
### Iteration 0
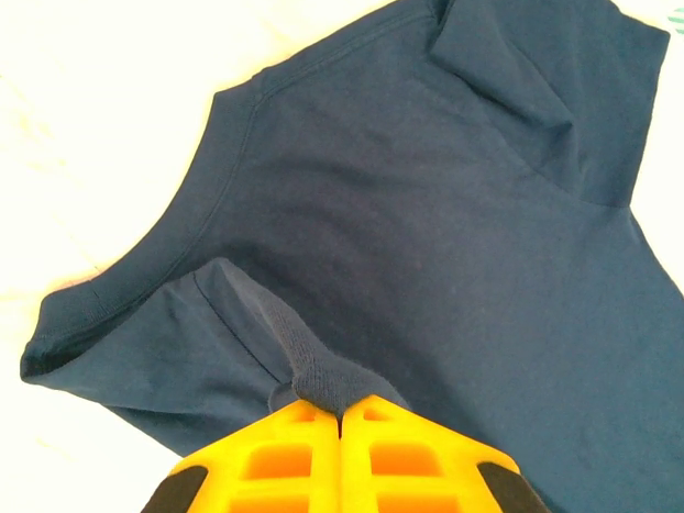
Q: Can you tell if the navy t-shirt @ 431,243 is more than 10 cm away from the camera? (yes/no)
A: Yes.
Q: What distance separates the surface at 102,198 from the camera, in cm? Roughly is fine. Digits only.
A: 24
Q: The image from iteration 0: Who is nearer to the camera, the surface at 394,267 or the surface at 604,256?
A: surface at 394,267
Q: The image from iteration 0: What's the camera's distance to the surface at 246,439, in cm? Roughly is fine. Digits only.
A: 7

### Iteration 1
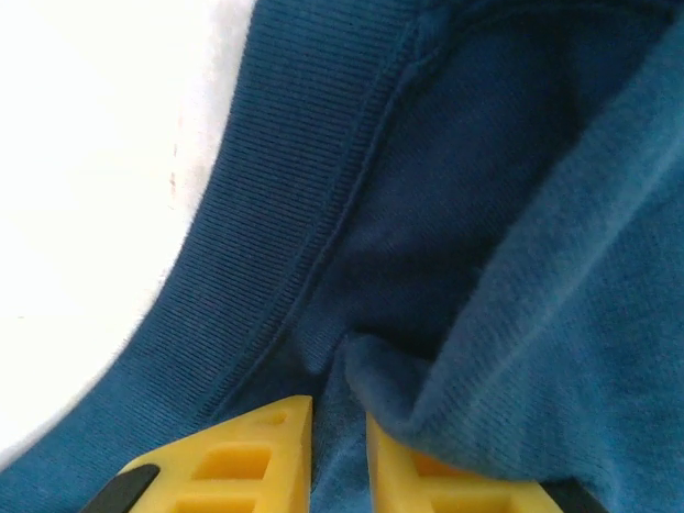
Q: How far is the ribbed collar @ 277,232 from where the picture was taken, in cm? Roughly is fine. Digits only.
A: 8
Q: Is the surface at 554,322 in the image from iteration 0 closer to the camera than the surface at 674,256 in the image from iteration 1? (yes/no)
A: No.
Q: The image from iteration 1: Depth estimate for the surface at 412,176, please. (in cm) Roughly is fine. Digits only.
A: 7
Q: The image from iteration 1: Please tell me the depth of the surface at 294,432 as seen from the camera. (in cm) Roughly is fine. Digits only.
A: 7
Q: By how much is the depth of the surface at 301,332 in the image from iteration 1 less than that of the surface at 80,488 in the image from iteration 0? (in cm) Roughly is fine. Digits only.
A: 16
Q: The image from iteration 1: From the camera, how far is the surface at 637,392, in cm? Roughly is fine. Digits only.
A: 8
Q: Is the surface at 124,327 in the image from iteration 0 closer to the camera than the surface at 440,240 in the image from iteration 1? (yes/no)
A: No.
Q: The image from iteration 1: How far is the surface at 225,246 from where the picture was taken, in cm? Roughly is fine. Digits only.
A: 8
